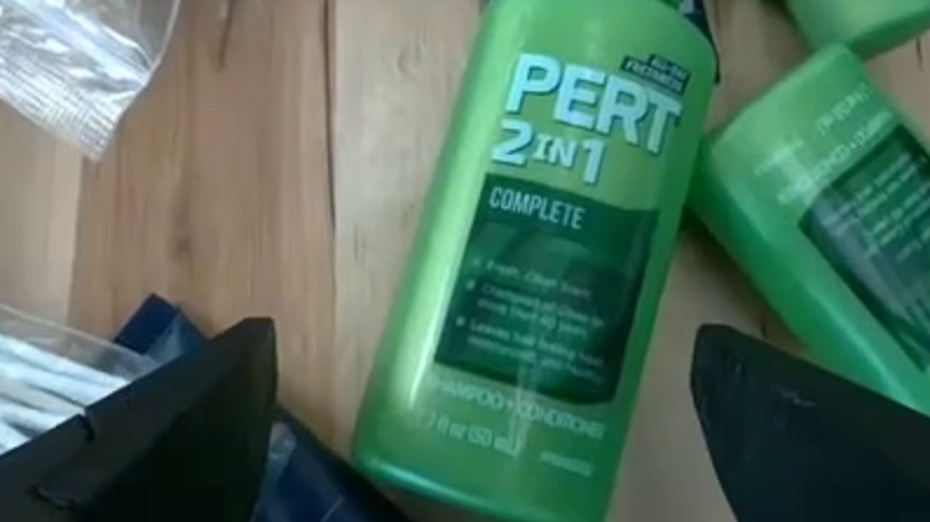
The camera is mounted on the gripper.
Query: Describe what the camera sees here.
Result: Green bottles of Pert 2 in 1 shampoo and conditioner lie on a wooden surface, with one in the middle of the view. Clear plastic packaging and a dark blue item are on the left. Two black gripper fingers reach in from the lower corners.
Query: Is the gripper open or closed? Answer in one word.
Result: Open
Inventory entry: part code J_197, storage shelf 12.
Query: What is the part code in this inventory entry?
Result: The part code is J_197.
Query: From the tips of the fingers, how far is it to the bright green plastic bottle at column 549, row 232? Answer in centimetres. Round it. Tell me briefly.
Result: My estimate: 2 cm.
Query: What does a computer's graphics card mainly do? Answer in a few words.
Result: Renders images for the display
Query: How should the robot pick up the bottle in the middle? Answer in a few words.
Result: Grip its sides gently, without squeezing hard.
